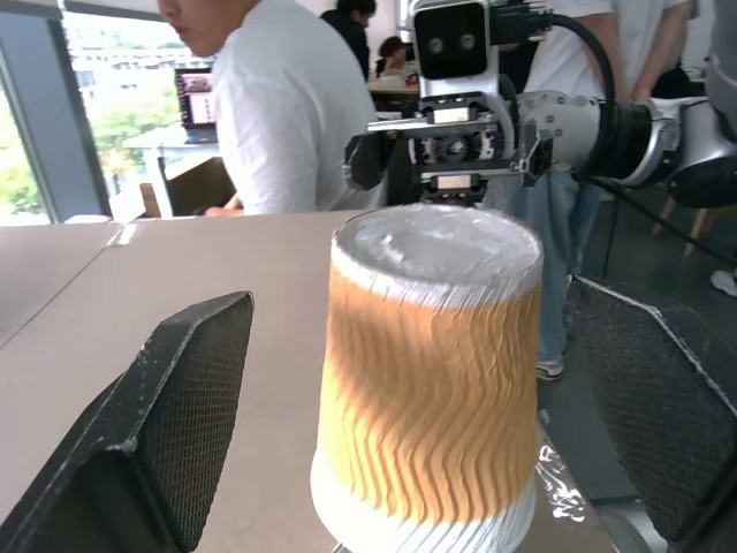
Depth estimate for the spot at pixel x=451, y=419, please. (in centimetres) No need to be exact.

Roughly 11 centimetres.

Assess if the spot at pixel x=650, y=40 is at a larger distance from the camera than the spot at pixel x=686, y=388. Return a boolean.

True

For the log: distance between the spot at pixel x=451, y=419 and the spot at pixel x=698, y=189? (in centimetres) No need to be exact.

Roughly 33 centimetres.

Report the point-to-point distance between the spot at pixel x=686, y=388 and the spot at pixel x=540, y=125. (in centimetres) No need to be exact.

Roughly 29 centimetres.

